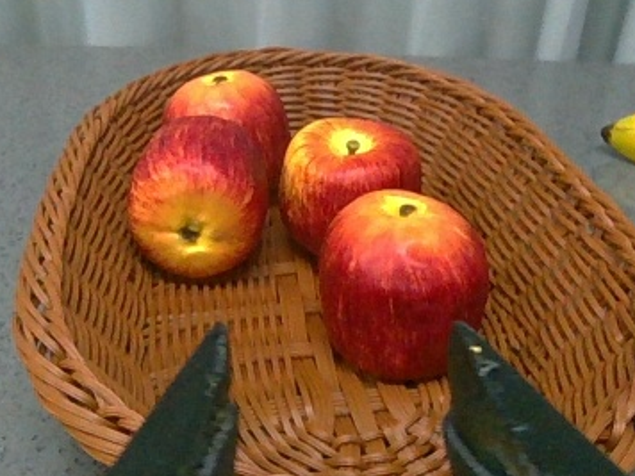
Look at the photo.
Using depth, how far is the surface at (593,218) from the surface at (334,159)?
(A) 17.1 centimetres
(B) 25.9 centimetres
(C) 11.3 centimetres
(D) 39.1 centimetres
C

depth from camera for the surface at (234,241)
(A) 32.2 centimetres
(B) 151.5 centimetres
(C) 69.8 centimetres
A

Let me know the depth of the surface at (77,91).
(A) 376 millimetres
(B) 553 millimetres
B

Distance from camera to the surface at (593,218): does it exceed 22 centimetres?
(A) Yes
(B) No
A

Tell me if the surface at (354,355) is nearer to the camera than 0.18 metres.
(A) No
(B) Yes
A

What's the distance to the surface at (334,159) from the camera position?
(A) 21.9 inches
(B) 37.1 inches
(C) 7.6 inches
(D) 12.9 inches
D

